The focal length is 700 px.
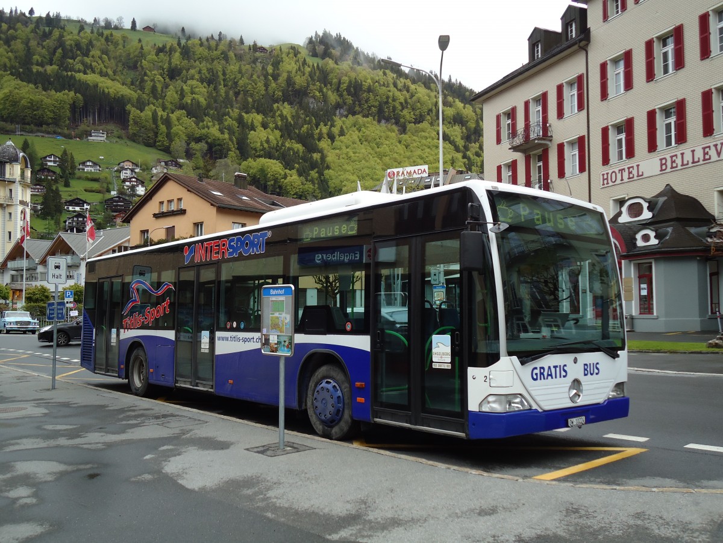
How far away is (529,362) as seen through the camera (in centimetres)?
706

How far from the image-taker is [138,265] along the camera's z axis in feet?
48.2

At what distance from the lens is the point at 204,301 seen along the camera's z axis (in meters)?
12.1

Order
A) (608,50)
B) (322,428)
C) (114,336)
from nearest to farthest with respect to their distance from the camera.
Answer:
1. (322,428)
2. (114,336)
3. (608,50)

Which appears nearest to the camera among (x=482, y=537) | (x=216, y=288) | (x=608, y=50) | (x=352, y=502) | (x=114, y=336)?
(x=482, y=537)

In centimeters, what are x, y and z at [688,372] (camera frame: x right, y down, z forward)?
(777, 240, 1658)

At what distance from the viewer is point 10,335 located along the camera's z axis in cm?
5206

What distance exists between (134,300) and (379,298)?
8213 millimetres

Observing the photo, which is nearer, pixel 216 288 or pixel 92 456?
pixel 92 456

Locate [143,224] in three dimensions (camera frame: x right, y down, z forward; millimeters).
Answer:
(-20954, -4550, 67188)

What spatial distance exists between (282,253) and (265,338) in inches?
81.2

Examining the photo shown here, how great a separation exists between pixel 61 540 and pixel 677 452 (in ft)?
20.6

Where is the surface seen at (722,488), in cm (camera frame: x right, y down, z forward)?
(319, 192, 619)

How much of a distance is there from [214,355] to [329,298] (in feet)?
11.3

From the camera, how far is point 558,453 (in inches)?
314

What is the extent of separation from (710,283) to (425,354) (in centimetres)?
2727

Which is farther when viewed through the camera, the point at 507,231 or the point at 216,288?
the point at 216,288

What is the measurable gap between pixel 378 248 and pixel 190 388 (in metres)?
5.62

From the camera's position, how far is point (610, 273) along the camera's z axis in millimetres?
8250

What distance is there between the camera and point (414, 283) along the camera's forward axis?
7.81 m

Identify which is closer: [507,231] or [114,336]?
[507,231]

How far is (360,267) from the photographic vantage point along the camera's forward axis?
857 centimetres

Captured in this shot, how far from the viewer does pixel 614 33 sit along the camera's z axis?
3525 cm
